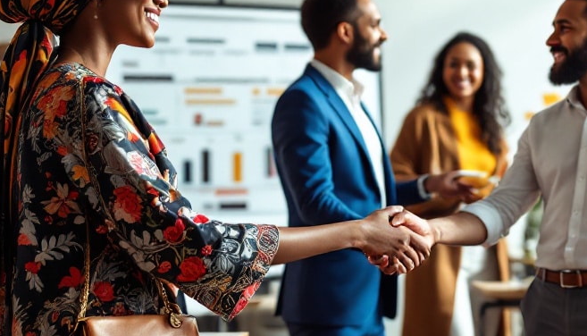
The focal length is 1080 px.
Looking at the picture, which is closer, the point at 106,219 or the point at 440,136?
the point at 106,219

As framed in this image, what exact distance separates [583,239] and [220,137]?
12.4 feet

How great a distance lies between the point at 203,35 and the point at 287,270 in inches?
123

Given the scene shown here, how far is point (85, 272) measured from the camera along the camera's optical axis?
177cm

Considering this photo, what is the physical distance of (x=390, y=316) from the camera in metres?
3.09

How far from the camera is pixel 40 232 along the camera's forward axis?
178 cm

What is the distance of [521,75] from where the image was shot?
264 inches

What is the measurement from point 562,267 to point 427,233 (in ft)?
1.11

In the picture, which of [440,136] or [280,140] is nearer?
[280,140]

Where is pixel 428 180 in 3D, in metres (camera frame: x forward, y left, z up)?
(3.54, -0.45, -0.04)

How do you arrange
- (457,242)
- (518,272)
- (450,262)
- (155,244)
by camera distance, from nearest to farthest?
1. (155,244)
2. (457,242)
3. (450,262)
4. (518,272)

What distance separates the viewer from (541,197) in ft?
9.26

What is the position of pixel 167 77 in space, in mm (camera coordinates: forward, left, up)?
(6030, 693, 502)

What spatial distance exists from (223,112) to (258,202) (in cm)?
55

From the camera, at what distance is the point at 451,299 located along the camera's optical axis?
4.04 m

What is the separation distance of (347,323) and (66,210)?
4.44 feet

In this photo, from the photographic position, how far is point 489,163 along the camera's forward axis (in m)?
4.51

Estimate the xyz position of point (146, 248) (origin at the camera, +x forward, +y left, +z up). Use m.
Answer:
(1.74, 0.23, -0.13)

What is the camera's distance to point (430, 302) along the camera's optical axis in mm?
4032

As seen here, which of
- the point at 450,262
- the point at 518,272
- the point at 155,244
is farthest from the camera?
the point at 518,272

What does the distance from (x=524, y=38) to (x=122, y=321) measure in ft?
17.7

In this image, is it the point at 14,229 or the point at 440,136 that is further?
the point at 440,136

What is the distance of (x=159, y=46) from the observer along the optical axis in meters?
5.95
